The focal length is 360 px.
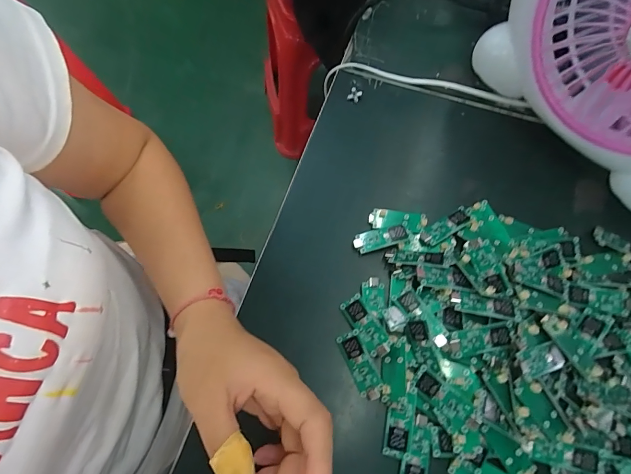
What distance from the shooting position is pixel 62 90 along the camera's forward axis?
0.222m

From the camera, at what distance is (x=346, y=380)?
278 millimetres

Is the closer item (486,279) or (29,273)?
(29,273)

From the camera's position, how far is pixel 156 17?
1.842 metres

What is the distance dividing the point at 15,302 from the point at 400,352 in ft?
0.785

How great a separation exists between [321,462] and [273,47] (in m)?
1.072

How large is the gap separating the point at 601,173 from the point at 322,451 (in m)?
0.351

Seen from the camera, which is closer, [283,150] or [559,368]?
[559,368]

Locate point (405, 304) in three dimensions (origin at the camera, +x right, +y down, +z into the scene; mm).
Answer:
(72, 54, 286)

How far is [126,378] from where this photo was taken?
0.922 ft

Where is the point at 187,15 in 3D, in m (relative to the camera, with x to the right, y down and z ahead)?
(-0.648, -1.120, 1.810)

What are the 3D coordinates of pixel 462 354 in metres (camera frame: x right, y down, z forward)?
(0.109, 0.087, 0.265)

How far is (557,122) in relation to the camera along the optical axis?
0.328m

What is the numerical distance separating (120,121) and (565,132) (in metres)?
0.397

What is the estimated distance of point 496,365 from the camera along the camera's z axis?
0.267 m

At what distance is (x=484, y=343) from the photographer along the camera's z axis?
0.876 ft

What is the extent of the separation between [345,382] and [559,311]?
0.177 metres

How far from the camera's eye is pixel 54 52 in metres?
0.224

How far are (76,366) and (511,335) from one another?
0.922ft

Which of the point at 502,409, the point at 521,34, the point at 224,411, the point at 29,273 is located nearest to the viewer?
the point at 29,273

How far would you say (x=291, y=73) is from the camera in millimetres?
1001

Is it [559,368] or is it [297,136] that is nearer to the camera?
[559,368]

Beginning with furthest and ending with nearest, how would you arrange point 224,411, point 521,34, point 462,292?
point 521,34, point 462,292, point 224,411
